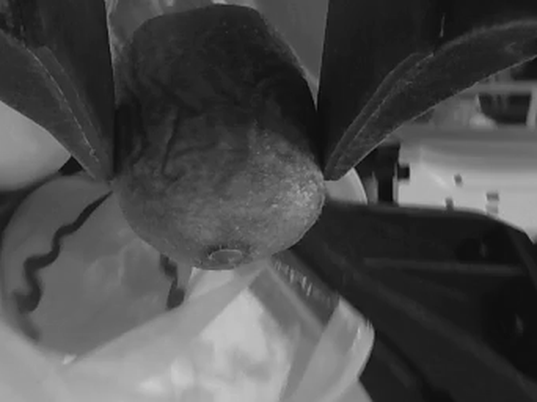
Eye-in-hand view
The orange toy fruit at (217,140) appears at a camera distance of 127 millimetres.
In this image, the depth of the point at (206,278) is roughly 257 millimetres.
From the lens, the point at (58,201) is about 232 millimetres away.
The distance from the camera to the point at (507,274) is 191 millimetres.
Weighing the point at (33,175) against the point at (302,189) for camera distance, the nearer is the point at (302,189).
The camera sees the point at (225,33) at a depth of 133 millimetres.
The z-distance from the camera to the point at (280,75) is 133 millimetres.
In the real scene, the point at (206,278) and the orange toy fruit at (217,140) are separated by 139 millimetres, point to point.
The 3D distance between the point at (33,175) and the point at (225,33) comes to 132 millimetres.
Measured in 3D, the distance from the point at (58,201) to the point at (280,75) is 132 millimetres.
